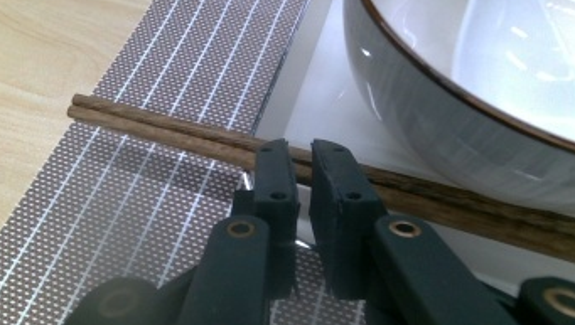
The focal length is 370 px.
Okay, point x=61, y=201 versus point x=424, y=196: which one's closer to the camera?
point x=424, y=196
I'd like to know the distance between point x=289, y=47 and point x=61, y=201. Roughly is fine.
approx. 11 centimetres
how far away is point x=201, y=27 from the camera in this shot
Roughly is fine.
approx. 17 centimetres
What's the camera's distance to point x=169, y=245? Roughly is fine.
approx. 13 centimetres
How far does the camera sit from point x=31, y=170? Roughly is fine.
approx. 14 centimetres
